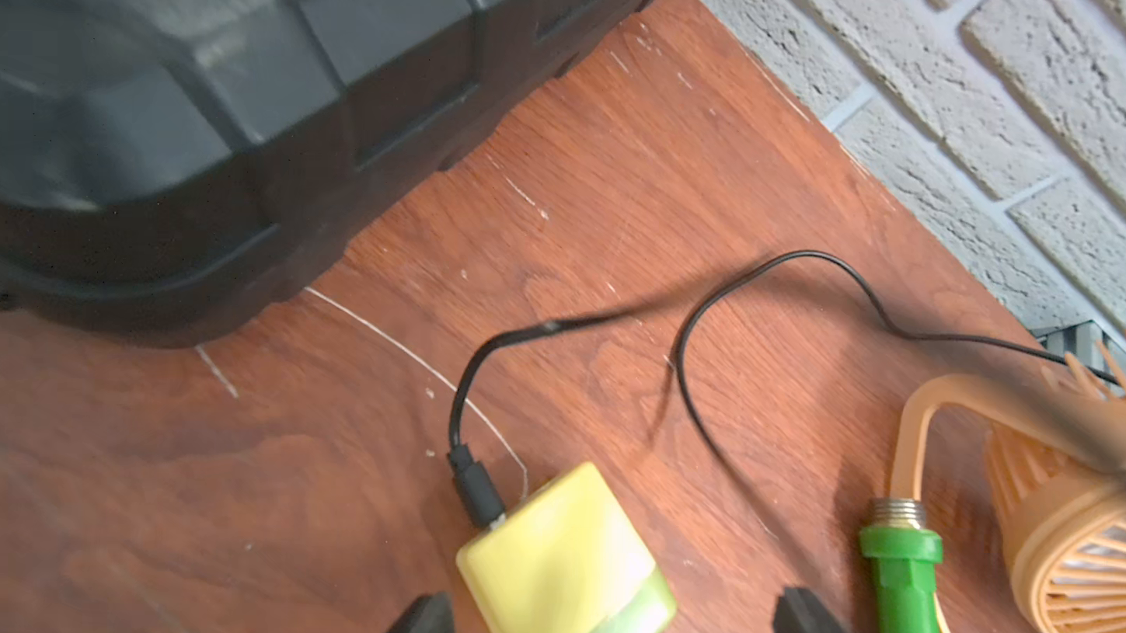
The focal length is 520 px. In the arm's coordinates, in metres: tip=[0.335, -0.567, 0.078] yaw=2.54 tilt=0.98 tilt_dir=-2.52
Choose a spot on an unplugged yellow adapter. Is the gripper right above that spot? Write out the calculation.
Unplugged yellow adapter: at (562, 559)
Going straight down, the gripper lands at: (549, 589)
Error right in the picture ≈ 0.003 m
Error up in the picture ≈ 0.006 m
Picture right, in the arm's axes = (cos(yaw), sin(yaw)) = (cos(2.54), sin(2.54)) = (-0.824, 0.566)
Picture up, in the arm's axes = (-sin(yaw), cos(yaw)) = (-0.566, -0.824)
Move = error right · picture right + error up · picture up = 0.003 · (-0.824, 0.566) + 0.006 · (-0.566, -0.824) = (-0.006, -0.003) m
Target = tip + move = (0.335, -0.567) + (-0.006, -0.003) = (0.329, -0.570) m
Distance to move = √((-0.006)² + (-0.003)²) = 0.007 m
Lined up (within 0.02 m)? 0.007 < 0.02, so yes
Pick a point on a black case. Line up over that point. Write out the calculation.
Black case: at (206, 35)
Going straight down, the gripper lands at: (549, 589)
Error right in the picture ≈ -0.080 m
Error up in the picture ≈ 0.077 m
Picture right, in the arm's axes = (cos(yaw), sin(yaw)) = (cos(2.54), sin(2.54)) = (-0.824, 0.566)
Picture up, in the arm's axes = (-sin(yaw), cos(yaw)) = (-0.566, -0.824)
Move = error right · picture right + error up · picture up = -0.080 · (-0.824, 0.566) + 0.077 · (-0.566, -0.824) = (0.022, -0.109) m
Target = tip + move = (0.335, -0.567) + (0.022, -0.109) = (0.357, -0.676) m
Distance to move = √(0.022² + (-0.109)²) = 0.111 m
Lined up to begin with (within 0.02 m)? 0.111 ≥ 0.02, so no
